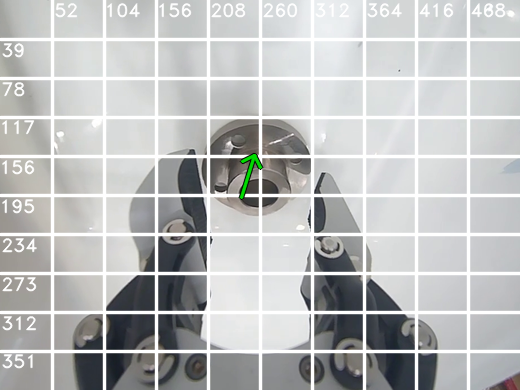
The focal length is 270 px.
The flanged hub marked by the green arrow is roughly 53 millimeters across.
